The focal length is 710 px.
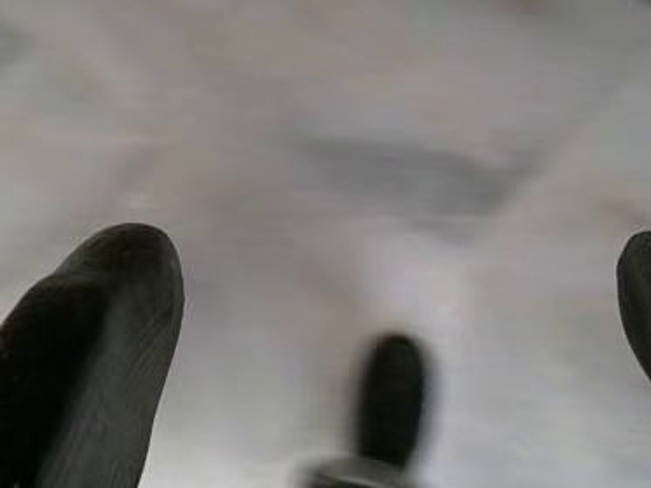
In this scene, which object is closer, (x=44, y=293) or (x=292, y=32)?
(x=44, y=293)

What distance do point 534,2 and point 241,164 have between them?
1.131 feet

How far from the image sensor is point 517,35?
0.71m

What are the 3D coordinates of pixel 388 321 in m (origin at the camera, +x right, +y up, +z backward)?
(0.057, -0.072, -0.662)

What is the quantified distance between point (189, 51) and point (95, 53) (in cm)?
10.0

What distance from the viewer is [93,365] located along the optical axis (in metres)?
0.07

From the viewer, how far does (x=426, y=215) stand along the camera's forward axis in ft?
2.23

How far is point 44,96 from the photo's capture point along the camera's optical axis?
715 mm

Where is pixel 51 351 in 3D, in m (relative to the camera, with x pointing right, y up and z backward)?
(-0.025, -0.010, -0.064)

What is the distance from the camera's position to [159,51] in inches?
28.13

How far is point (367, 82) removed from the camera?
0.71m

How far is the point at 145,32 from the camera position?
71.6 cm

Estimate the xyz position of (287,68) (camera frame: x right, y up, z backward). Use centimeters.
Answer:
(-4.0, 18.0, -71.4)

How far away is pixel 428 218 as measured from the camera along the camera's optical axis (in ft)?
2.23

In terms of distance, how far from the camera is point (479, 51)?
713mm

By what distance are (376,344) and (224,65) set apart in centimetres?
32.0

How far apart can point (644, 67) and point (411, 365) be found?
1.262ft

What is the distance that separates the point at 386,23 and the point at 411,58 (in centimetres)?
4.5

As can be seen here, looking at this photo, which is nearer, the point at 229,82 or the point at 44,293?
the point at 44,293

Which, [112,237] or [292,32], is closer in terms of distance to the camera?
[112,237]

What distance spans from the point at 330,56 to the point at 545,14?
224 millimetres
